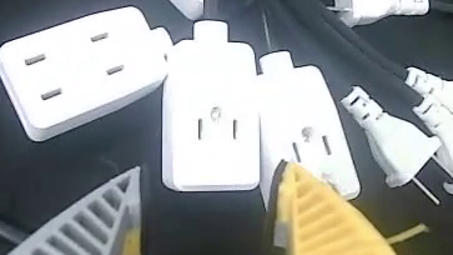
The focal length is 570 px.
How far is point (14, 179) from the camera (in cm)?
18.3
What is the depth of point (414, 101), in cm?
21.5
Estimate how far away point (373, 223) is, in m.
0.211
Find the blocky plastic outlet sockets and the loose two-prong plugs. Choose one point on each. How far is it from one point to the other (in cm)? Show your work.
Blocky plastic outlet sockets: at (82, 68), depth ~ 17.6 cm
Loose two-prong plugs: at (387, 140), depth ~ 21.0 cm
Difference across the image ~ 10.8 cm
Depth difference = 21.0 - 17.6 = 3.4 cm
Straight-line distance = sqrt(difference across the image**2 + depth difference**2) = sqrt(10.8**2 + 3.4**2) = 11.3 cm
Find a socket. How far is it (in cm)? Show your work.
Location: (211, 124)
Edges: (210, 20), (210, 190)
Apparent size = 190 - 20 = 170 px
True size ~ 5.6 cm
Distance from the camera = focal length * true size / apparent size = 570 * 5.6 / 170 = 18.8 cm
